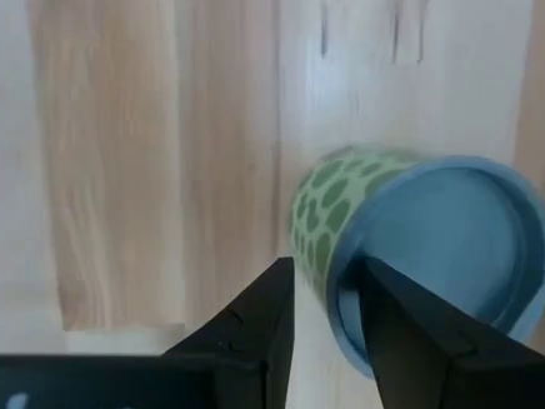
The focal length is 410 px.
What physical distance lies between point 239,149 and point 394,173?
0.06 meters

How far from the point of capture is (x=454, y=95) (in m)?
0.15

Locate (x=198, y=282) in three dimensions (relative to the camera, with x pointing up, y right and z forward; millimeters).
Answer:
(-29, -28, 154)

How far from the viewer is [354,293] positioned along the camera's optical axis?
0.11 meters

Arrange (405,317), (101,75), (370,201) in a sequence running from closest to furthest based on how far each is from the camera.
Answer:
1. (405,317)
2. (370,201)
3. (101,75)

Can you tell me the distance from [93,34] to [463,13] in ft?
0.43

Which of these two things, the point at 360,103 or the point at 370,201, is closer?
the point at 370,201

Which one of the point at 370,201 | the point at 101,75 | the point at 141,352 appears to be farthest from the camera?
the point at 141,352

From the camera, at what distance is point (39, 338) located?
14.9cm

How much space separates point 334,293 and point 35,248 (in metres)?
0.10

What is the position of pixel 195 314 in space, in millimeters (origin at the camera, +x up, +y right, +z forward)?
(-42, -29, 156)

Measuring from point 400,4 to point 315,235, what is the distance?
9.2 centimetres

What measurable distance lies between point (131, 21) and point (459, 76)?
11.9cm

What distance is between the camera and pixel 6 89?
0.13 m

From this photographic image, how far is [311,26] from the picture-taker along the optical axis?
0.462 ft

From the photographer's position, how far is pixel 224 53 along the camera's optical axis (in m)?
0.14

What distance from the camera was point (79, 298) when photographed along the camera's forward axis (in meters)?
0.15

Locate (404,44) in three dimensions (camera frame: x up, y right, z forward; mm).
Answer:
(59, 48, 147)

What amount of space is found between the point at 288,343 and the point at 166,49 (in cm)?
10.2

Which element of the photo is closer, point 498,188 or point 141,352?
point 498,188

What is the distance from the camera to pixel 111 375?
34 millimetres

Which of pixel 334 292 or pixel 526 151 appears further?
pixel 526 151

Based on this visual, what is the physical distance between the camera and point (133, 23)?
0.13 m
